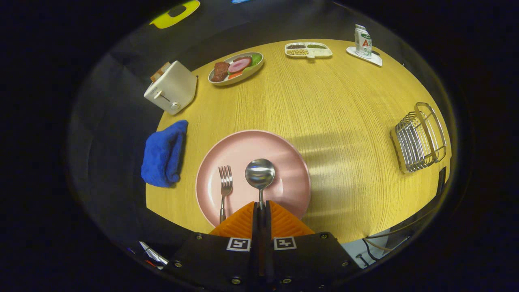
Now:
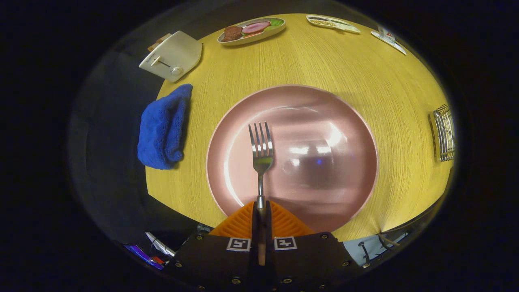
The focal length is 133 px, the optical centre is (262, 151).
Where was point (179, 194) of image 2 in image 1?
[174, 208]
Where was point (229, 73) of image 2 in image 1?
[215, 114]
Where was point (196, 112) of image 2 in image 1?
[190, 145]
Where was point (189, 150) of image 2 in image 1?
[184, 174]
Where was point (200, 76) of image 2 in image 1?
[194, 114]
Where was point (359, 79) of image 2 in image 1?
[313, 114]
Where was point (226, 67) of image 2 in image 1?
[213, 108]
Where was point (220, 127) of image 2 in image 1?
[205, 159]
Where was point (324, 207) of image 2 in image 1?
hidden
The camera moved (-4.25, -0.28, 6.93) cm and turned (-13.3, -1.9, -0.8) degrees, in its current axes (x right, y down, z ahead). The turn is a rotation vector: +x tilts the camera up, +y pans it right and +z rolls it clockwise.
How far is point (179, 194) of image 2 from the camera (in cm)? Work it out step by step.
In image 1: (174, 208)
Lens distortion: too large to triangulate
Depth ≈ 21.7 cm
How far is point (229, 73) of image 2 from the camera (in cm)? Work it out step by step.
In image 1: (215, 114)
Lens distortion: too large to triangulate
Depth ≈ 21.0 cm
